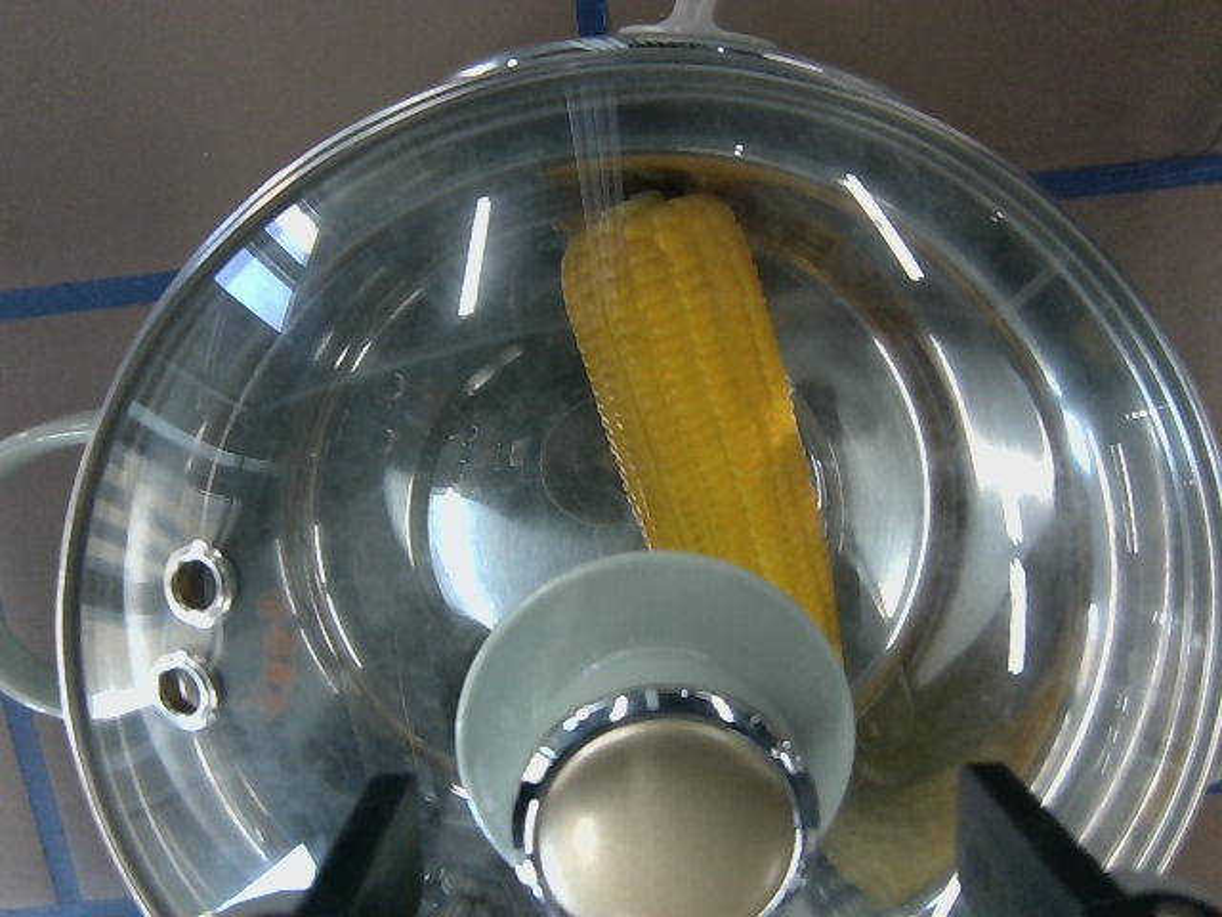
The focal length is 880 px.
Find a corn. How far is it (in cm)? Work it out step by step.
Location: (663, 295)
Edges: (617, 461), (791, 406)
Size in the image = sqrt((791 - 617)^2 + (461 - 406)^2) = 182 px
True size ≈ 4.6 cm
Distance from the camera = focal length * true size / size in the image = 880 * 4.6 / 182 = 22.2 cm
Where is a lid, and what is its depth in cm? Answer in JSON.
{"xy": [350, 453], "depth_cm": 25.0}
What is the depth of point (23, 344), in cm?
29.9
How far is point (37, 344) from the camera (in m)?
0.300
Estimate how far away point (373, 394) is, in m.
0.243
